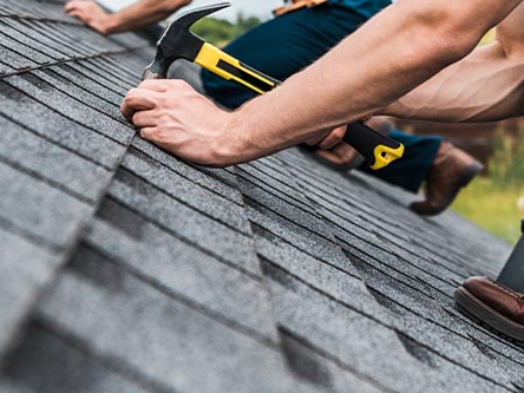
the brown leather work boot @ 446,179 width, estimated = 0.1 m.
